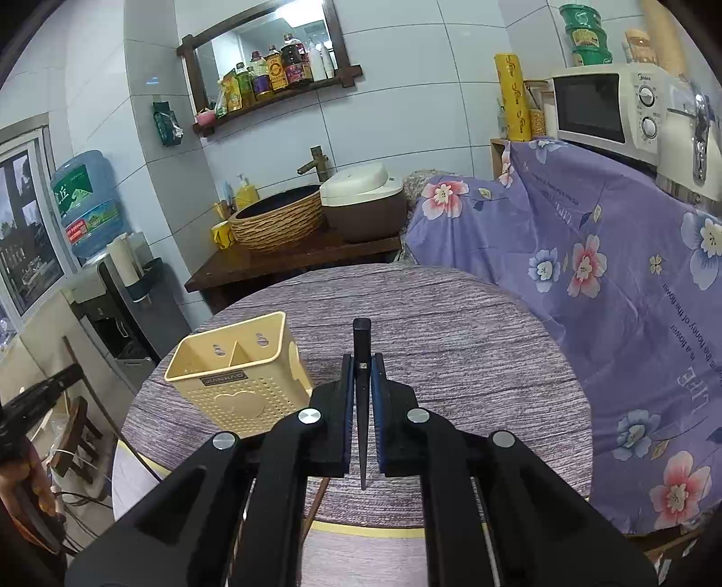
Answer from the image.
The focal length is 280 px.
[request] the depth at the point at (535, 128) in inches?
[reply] about 29.5 inches
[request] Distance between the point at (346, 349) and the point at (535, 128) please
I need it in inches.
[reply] about 40.0 inches
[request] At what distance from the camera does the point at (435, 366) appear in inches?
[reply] about 14.5 inches
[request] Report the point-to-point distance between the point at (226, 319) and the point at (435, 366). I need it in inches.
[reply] about 19.0 inches
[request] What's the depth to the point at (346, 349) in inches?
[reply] about 17.2 inches
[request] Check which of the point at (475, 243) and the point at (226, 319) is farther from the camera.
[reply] the point at (475, 243)
